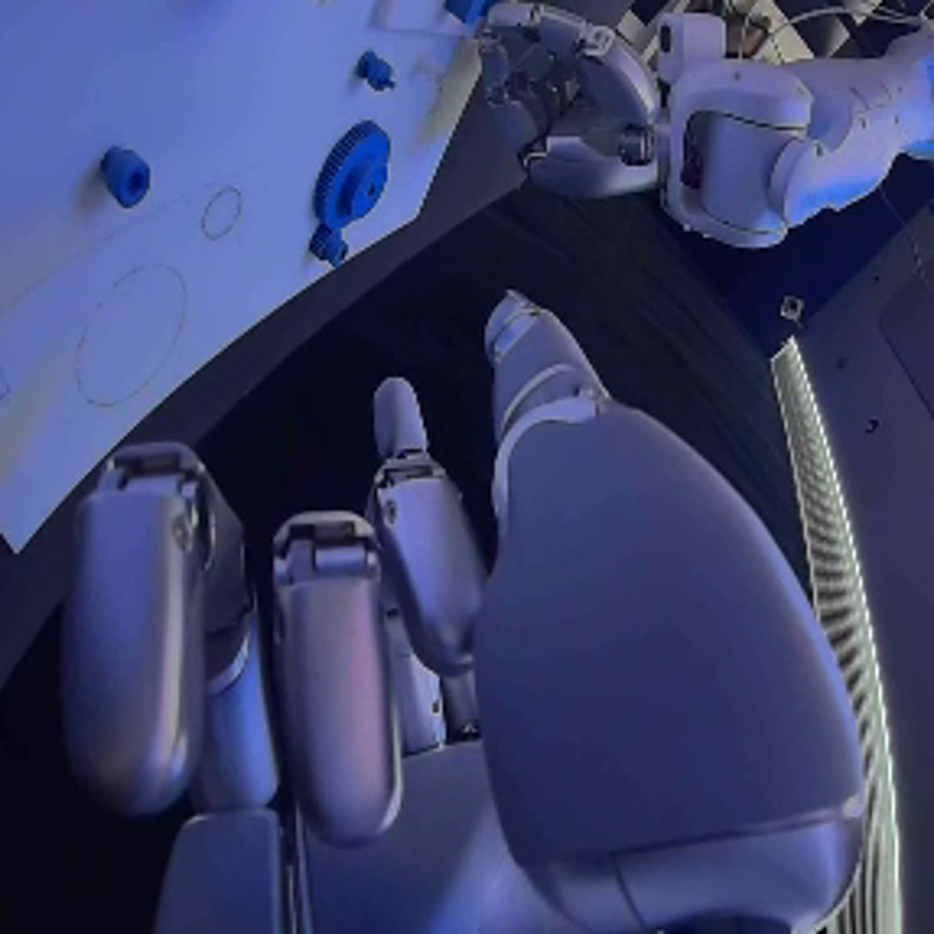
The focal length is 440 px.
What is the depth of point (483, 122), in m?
0.408
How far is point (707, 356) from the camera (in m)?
2.136
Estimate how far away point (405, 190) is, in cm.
34.2
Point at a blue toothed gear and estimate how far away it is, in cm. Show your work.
Location: (353, 174)
Opposite edges: (315, 252), (378, 127)
Span in the image = √((378 − 315)² + (252 − 127)²) = 140 px
Real span ≈ 7.6 cm
Distance = focal length × real span ÷ span in the image = 440 × 7.6 ÷ 140 = 23.9 cm
